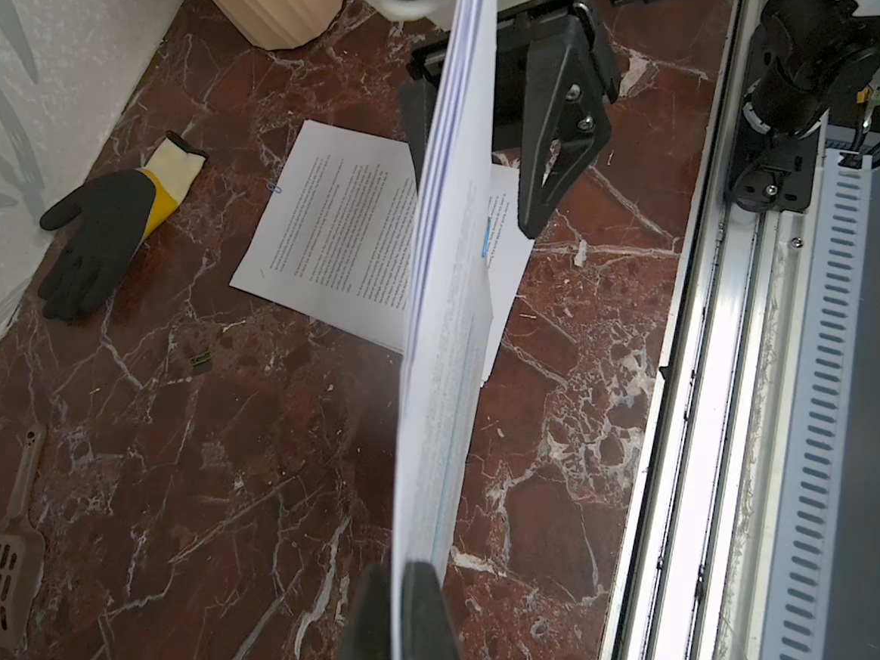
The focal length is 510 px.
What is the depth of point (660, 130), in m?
0.531
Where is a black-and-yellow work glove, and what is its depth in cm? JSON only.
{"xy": [125, 204], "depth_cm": 59.5}
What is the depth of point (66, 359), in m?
0.580
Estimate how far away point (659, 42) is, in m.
0.564
